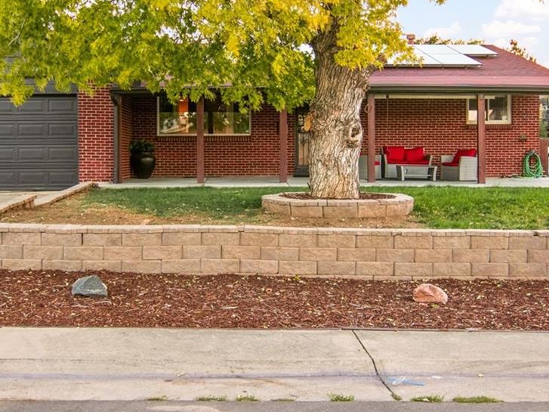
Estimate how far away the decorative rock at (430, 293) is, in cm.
671.5
